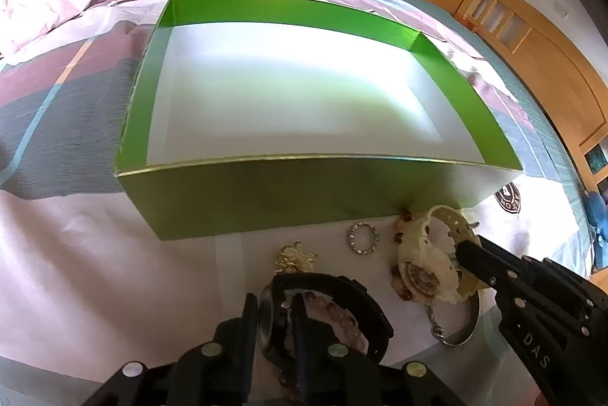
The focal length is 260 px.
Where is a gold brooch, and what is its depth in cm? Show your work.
Position in the image: (296, 258)
Opposite edges: (275, 257), (316, 257)
Span in the image = 316 − 275 = 41 px
Real span ≈ 2.4 cm
Distance = focal length × real span / span in the image = 260 × 2.4 / 41 = 15.2 cm
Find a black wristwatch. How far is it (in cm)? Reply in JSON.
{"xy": [327, 309], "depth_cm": 12.2}
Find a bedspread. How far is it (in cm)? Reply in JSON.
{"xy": [63, 288], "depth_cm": 12.1}
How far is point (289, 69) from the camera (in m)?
0.219
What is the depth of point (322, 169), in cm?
10.0
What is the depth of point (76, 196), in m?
0.143
